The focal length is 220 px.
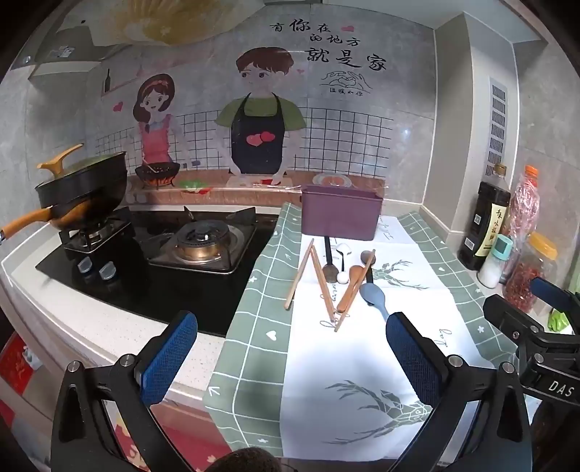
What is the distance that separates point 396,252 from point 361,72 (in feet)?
1.65

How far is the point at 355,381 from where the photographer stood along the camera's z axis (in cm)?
21.2

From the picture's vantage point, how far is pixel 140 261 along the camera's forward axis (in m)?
0.40

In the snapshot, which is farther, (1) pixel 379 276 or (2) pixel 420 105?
(2) pixel 420 105

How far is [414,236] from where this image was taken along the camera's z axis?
1.768 ft

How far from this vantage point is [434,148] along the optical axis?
534 mm

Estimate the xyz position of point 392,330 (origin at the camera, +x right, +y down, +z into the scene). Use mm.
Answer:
(52, 43, 98)

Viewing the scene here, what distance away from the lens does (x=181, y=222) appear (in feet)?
1.89

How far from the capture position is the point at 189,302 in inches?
12.40

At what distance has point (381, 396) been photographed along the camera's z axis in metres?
0.19

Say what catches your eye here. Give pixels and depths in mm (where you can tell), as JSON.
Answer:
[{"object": "wooden spoon", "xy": [353, 276], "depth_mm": 379}, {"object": "gas hob", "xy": [199, 243], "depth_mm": 415}, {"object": "black lidded pan", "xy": [83, 189]}, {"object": "green-and-white cloth", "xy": [254, 327], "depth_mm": 277}, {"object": "white spoon", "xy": [343, 254], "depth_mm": 459}, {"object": "purple holder box", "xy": [341, 216], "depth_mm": 497}]

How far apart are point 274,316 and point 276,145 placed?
0.49 meters

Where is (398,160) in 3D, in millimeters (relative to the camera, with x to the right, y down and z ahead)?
(328, -255, 583)

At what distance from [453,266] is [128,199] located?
1095 millimetres

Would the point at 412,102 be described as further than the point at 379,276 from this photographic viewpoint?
Yes

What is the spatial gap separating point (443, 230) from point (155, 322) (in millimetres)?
658

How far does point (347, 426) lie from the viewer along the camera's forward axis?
0.534 feet

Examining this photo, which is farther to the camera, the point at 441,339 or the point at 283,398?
the point at 441,339
